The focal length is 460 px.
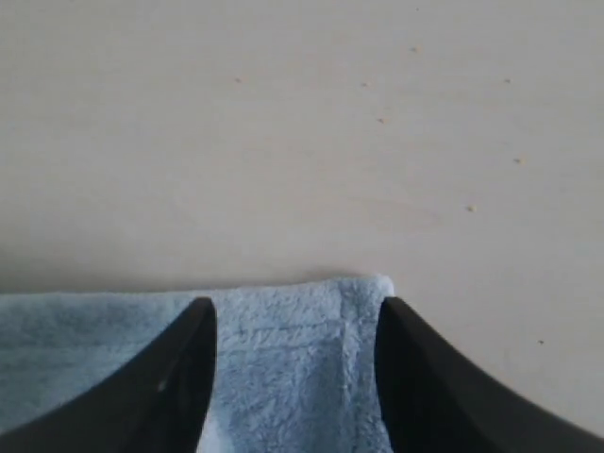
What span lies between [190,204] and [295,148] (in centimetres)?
4.7

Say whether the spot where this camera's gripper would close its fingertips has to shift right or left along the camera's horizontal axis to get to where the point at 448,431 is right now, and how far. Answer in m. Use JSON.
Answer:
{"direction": "right", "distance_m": 0.023}

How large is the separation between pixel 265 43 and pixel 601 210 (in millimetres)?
150

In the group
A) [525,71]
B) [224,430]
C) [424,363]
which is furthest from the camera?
[525,71]

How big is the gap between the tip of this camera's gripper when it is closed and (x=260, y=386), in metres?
0.043

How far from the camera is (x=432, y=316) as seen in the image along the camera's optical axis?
6.46 inches

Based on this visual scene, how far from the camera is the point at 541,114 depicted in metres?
0.189

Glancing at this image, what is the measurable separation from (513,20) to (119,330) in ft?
0.657

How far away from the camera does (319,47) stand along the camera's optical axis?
20.2 cm

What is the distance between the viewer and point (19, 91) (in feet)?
0.660

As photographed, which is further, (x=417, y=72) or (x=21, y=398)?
(x=417, y=72)

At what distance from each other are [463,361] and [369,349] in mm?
70

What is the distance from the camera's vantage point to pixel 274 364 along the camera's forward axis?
6.01 inches

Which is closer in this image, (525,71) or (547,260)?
(547,260)

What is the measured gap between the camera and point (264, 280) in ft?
0.559

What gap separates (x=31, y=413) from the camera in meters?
0.149

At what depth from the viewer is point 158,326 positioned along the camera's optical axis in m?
0.157

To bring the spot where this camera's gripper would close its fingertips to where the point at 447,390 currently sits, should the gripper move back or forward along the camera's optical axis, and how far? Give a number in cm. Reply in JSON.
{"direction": "back", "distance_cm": 4.4}

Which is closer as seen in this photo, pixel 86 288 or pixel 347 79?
pixel 86 288

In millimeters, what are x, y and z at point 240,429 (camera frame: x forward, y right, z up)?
(149, -19, -71)

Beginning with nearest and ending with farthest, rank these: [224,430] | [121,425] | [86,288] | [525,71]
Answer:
[121,425] < [224,430] < [86,288] < [525,71]

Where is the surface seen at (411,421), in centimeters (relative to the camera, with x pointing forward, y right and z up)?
(9.1, 2.2, -4.1)

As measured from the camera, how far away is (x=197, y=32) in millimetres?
207

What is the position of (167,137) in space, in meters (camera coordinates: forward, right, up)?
(0.192, -0.055, 0.029)

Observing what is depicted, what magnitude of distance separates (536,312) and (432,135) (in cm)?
7.6

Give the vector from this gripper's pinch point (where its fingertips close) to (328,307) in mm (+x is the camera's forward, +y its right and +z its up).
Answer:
(38, 10, -2)

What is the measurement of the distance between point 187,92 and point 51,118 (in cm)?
5.7
